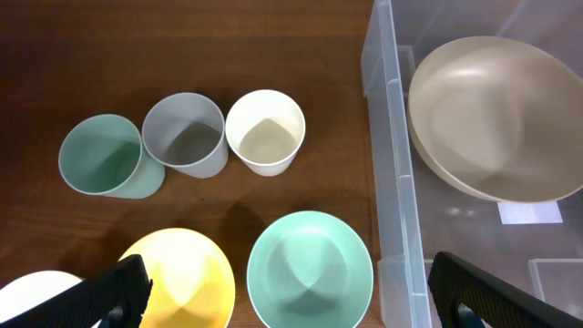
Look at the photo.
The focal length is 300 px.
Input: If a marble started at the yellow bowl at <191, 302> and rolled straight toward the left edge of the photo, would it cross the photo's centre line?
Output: no
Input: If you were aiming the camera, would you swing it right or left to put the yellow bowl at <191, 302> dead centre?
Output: left
